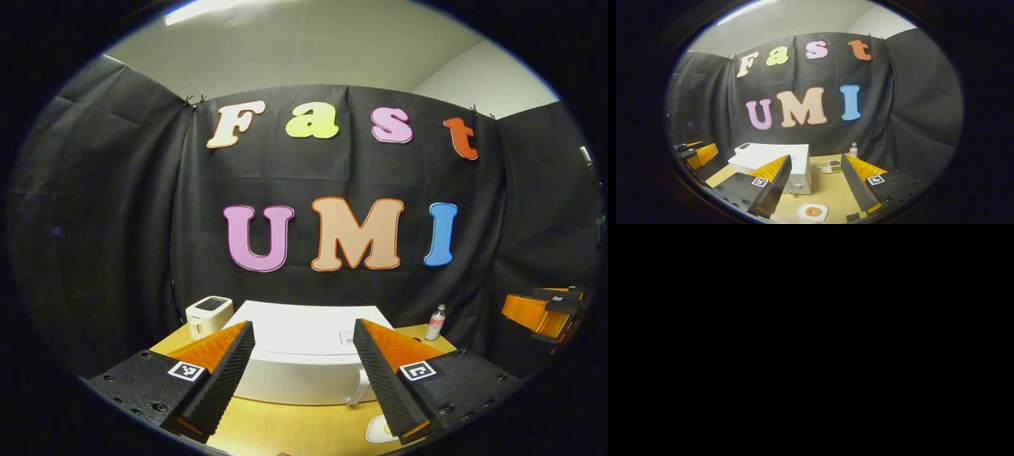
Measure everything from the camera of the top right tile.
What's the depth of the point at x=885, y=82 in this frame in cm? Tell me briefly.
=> It's roughly 64.4 centimeters from the lens.
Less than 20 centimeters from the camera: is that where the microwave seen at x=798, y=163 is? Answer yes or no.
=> no
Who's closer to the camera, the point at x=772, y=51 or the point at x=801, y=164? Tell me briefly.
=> It's the point at x=801, y=164.
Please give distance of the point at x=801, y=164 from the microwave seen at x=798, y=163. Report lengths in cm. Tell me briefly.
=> 1.6 centimeters
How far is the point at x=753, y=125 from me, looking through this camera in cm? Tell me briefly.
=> Its depth is about 80.6 centimeters.
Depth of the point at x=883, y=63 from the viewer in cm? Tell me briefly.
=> The camera is 60.6 centimeters from the point at x=883, y=63.
